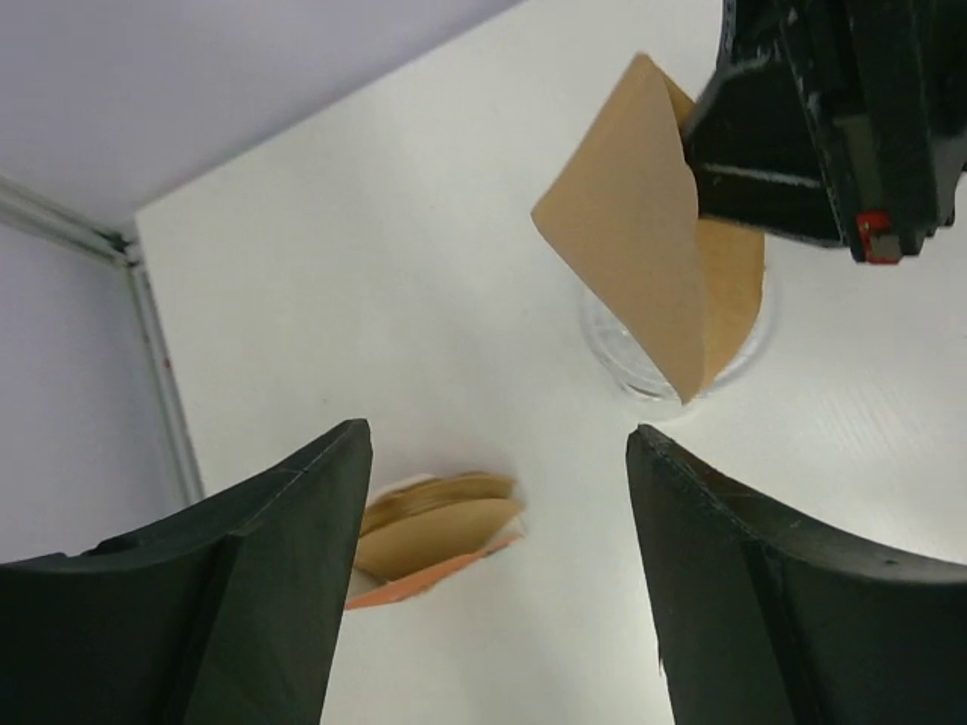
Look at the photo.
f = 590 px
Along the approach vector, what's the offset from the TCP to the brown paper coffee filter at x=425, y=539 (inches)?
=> 4.5 inches along the approach axis.
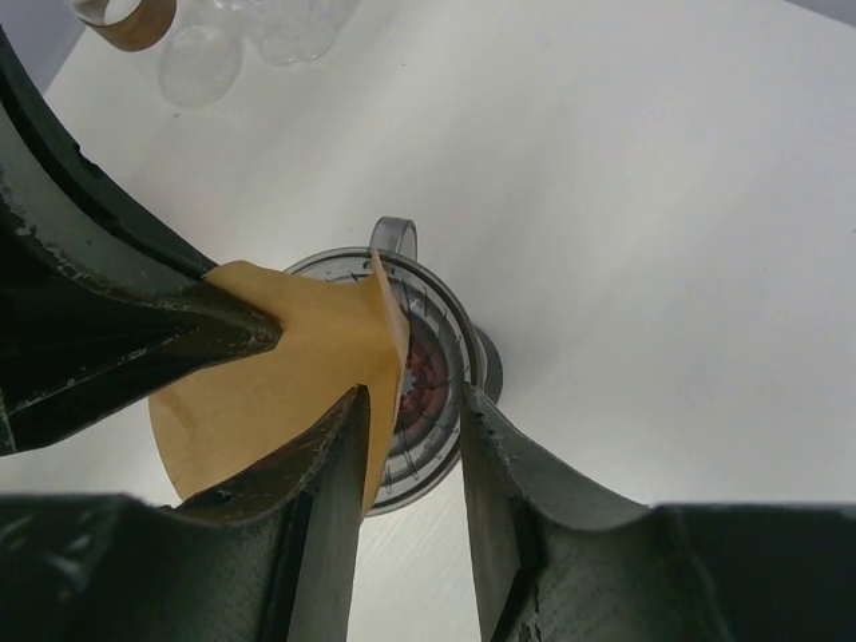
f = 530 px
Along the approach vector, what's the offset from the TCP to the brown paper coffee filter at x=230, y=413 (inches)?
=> 0.5 inches along the approach axis.
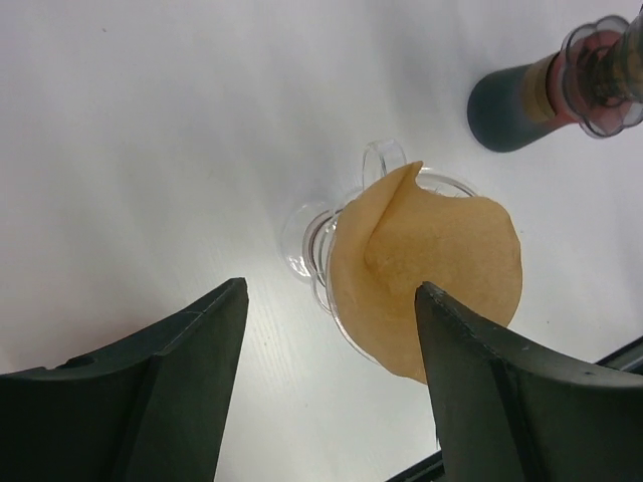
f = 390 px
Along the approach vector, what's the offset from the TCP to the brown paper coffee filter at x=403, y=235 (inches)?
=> 1.4 inches along the approach axis.
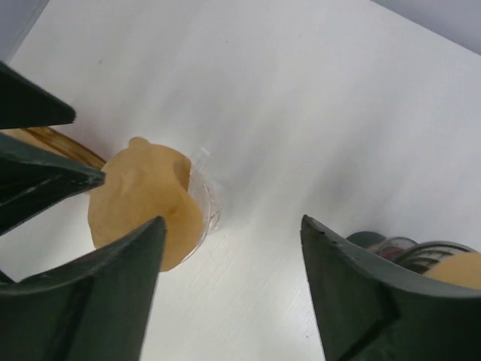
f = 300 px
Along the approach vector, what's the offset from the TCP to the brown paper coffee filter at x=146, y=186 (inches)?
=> 2.5 inches along the approach axis.
